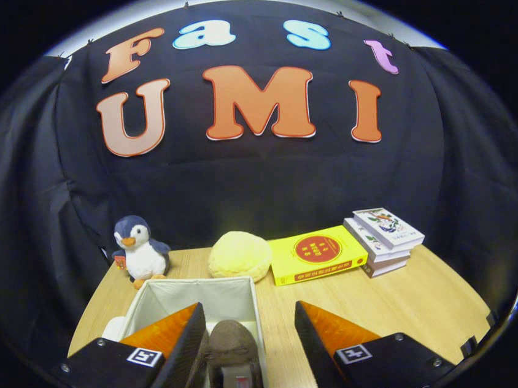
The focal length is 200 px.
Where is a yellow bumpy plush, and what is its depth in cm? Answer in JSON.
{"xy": [240, 257], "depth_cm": 44.0}
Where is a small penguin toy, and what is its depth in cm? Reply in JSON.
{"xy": [144, 251], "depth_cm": 48.5}
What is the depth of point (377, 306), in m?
0.366
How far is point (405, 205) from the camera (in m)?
0.755
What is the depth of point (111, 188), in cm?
65.7
